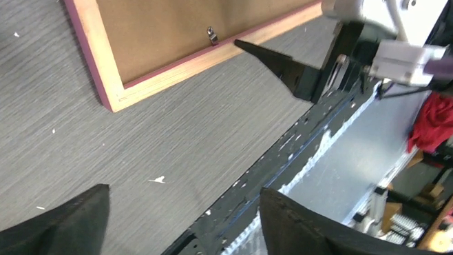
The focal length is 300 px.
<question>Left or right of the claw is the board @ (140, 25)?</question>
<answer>Measured against the claw, the board @ (140, 25) lies left.</answer>
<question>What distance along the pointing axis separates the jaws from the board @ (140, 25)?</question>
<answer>The forward distance from the fingertips along the tool axis to the board @ (140, 25) is 5.8 in.</answer>
